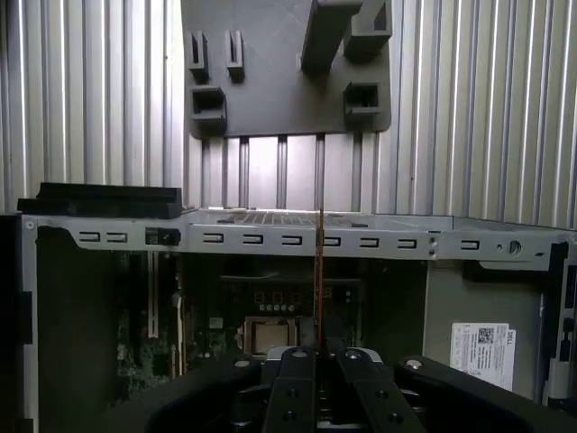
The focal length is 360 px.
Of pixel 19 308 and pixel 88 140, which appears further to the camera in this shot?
pixel 88 140

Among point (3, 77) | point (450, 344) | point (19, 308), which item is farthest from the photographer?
point (3, 77)

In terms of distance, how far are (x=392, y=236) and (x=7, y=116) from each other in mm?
385

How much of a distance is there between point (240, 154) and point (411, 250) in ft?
0.706

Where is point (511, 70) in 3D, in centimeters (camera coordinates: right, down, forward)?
(23.3, -15.6, 36.9)

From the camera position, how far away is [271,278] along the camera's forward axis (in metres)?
0.360

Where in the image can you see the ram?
(321, 271)

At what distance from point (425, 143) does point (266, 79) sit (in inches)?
6.91

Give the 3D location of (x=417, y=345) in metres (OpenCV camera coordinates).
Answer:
(0.085, 0.083, 0.234)

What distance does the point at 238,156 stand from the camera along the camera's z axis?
36.2cm

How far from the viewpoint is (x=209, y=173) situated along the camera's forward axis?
1.188ft

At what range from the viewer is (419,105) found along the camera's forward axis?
367 mm

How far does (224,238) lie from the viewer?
20.0 cm

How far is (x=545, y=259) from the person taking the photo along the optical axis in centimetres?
21.1

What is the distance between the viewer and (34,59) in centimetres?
34.5

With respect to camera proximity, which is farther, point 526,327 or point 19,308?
point 526,327

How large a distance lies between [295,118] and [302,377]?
29.7 centimetres

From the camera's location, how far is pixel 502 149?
37.3 cm
